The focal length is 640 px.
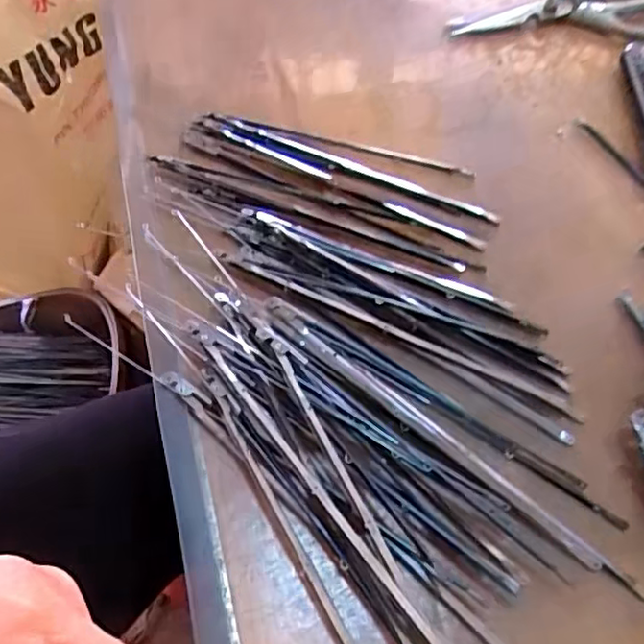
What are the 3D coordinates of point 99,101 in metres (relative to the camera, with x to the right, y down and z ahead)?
(-0.269, -0.265, 0.779)

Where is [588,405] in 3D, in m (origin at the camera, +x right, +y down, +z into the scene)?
(0.130, 0.041, 0.314)

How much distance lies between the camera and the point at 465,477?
28.4 centimetres

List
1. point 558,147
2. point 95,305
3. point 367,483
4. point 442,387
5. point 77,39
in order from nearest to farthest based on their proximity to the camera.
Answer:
point 367,483 → point 442,387 → point 558,147 → point 77,39 → point 95,305

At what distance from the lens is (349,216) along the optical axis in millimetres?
366

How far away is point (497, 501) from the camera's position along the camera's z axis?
0.280 metres

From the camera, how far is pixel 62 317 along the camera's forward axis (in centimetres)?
92.1

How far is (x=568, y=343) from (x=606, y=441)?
0.182 feet

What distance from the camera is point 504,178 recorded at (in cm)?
40.0

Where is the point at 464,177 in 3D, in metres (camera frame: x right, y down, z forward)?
(0.086, -0.087, 0.397)

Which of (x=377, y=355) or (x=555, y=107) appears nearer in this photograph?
(x=377, y=355)

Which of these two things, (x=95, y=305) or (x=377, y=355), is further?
(x=95, y=305)

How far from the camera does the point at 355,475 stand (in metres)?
0.276

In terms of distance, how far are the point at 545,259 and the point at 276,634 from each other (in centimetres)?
24.4

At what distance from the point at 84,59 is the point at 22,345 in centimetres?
41.2

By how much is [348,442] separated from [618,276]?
0.189 metres

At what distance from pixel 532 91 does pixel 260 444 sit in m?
0.316

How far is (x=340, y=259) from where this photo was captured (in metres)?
0.342

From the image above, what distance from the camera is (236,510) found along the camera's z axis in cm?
26.9

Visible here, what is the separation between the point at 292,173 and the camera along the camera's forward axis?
0.376m

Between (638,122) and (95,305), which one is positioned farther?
(95,305)

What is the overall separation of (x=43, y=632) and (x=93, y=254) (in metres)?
0.843

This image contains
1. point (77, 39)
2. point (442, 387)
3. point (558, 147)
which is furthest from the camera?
point (77, 39)
